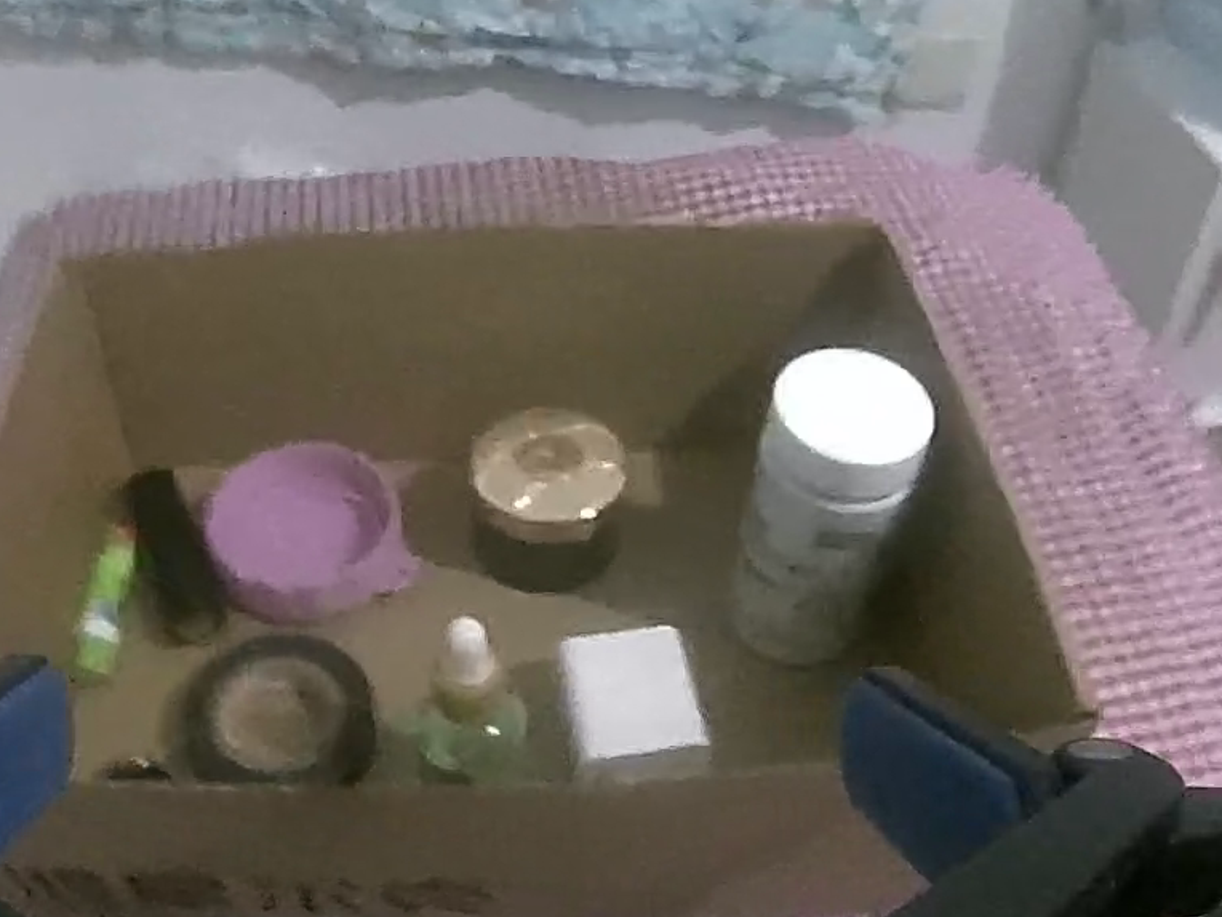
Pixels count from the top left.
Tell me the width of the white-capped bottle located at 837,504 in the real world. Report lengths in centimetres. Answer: 4.8 centimetres, roughly.
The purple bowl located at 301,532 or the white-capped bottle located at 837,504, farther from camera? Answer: The purple bowl is the more distant one.
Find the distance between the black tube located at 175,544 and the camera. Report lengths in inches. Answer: Somewhere near 16.8 inches.
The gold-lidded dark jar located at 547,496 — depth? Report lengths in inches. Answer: 16.0 inches from the camera.
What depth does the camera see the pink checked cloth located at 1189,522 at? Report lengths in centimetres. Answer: 42.9 centimetres or so.
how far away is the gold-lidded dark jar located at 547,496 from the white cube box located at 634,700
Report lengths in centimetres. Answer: Roughly 7.9 centimetres in a straight line.
